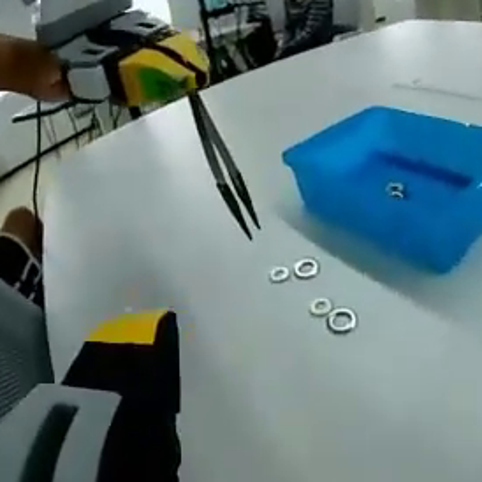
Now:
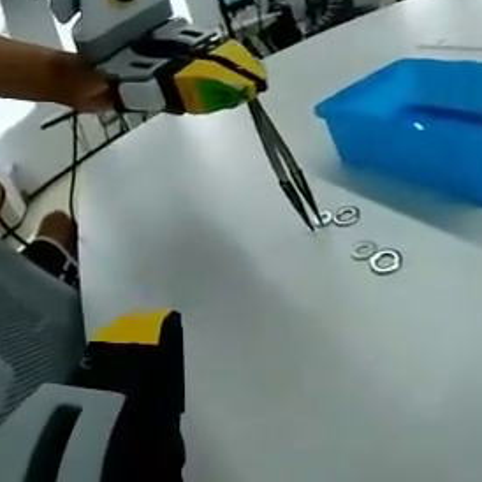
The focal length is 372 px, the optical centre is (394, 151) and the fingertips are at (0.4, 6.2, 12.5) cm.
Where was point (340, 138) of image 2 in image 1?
[305, 188]
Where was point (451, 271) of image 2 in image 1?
[406, 337]
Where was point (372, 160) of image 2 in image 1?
[335, 215]
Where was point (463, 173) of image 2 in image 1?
[424, 238]
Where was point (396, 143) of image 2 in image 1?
[361, 202]
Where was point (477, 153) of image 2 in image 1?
[439, 226]
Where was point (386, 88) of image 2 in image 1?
[355, 138]
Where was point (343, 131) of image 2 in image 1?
[309, 182]
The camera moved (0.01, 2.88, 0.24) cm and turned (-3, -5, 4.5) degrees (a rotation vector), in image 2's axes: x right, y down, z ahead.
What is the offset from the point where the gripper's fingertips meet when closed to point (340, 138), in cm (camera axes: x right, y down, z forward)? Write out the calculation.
In image 1: (305, 188)
Lens distortion: too large to triangulate
Depth ≈ 30.8 cm
Right of the camera = (x - centre x) * depth / focal length = (340 - 394) * 30.8 / 372 = -4.5 cm
Down from the camera = (y - centre y) * depth / focal length = (138 - 151) * 30.8 / 372 = -1.1 cm
From the fingertips = (right, down, depth) - fingertips = (-4.5, -1.1, 30.8) - (0.4, 6.2, 12.5) = (-4.9, -7.3, 18.3) cm
Between the fingers? no
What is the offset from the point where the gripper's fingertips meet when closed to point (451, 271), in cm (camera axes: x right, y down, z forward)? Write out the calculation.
In image 1: (406, 337)
Lens distortion: too large to triangulate
Depth ≈ 19.3 cm
Right of the camera ≈ 3.1 cm
Down from the camera ≈ 6.5 cm
From the fingertips = (right, down, depth) - fingertips = (3.1, 6.5, 19.3) - (0.4, 6.2, 12.5) = (2.7, 0.3, 6.8) cm
Between the fingers? no
